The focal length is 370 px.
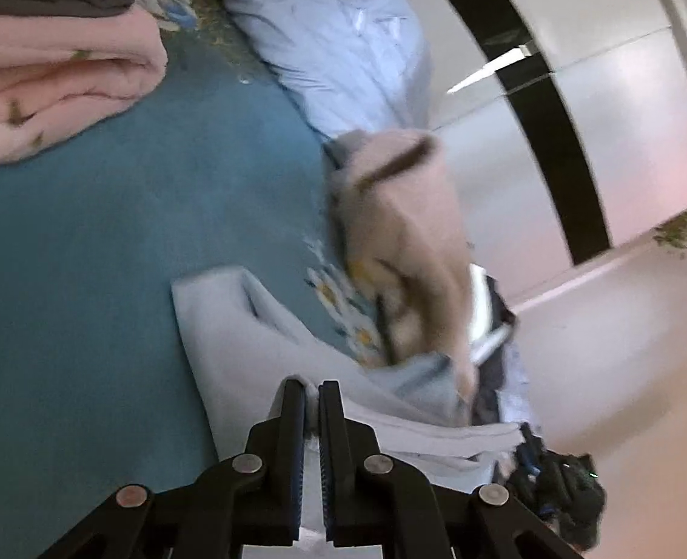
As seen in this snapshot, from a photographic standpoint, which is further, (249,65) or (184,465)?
(249,65)

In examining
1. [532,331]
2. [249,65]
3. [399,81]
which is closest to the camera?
[249,65]

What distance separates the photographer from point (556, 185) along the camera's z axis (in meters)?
1.631

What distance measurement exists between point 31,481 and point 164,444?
65 mm

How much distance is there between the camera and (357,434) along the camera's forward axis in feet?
0.310

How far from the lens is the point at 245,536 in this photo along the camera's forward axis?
5.9cm

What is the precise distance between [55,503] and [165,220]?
161 millimetres

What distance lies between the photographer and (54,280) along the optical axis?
0.391 feet

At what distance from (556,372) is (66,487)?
9.430ft

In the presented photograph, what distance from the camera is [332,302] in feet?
1.144

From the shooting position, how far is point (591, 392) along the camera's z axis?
2.120 meters

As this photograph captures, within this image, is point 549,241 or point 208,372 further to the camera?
point 549,241

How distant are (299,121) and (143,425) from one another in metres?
0.465

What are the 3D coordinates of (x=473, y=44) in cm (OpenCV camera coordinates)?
(62.1, -106.5, 137.2)

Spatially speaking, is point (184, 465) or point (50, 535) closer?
point (50, 535)

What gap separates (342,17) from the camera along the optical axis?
2.165 ft

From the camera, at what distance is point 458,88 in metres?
1.498

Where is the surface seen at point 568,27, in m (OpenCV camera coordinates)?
(1.104, -1.183, 1.213)

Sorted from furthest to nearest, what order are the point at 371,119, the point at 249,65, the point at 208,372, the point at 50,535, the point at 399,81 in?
the point at 399,81, the point at 371,119, the point at 249,65, the point at 208,372, the point at 50,535

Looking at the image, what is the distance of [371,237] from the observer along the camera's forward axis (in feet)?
1.215

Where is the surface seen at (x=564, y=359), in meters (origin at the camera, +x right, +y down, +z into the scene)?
(1.651, 0.567, 2.351)

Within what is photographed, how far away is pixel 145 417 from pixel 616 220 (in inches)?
88.13
